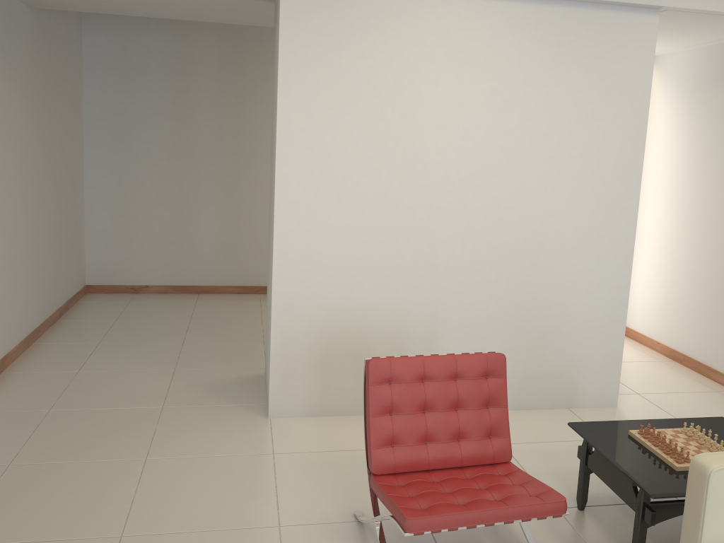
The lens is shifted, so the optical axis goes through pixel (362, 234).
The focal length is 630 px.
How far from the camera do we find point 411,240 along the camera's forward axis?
4061 millimetres

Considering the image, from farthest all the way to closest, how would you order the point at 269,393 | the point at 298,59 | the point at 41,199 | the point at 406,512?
the point at 41,199 → the point at 269,393 → the point at 298,59 → the point at 406,512

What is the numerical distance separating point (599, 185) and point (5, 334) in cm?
444

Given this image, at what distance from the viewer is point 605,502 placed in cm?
325

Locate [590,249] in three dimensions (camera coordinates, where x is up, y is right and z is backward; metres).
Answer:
(-0.11, 1.57, -4.30)

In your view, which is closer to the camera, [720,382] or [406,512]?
[406,512]

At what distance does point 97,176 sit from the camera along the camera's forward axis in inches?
272

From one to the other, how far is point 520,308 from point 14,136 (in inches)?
157

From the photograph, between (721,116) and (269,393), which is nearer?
(269,393)

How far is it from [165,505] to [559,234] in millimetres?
2903

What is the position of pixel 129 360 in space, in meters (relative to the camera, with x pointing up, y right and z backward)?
(-1.00, -1.86, -5.00)

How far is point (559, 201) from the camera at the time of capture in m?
4.21

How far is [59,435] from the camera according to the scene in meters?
3.69

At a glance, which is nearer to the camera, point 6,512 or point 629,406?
point 6,512

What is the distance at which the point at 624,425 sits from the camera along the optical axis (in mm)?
3207

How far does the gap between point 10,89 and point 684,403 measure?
18.2 feet

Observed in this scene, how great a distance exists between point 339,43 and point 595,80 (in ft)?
5.64

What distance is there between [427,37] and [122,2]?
2.40 meters

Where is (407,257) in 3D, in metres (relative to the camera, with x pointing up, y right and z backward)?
(-0.15, 0.30, -4.07)

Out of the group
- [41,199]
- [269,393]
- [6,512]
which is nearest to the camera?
[6,512]

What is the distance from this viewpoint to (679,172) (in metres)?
5.63

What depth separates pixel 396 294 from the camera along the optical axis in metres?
4.10

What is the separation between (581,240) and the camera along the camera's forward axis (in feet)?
14.0
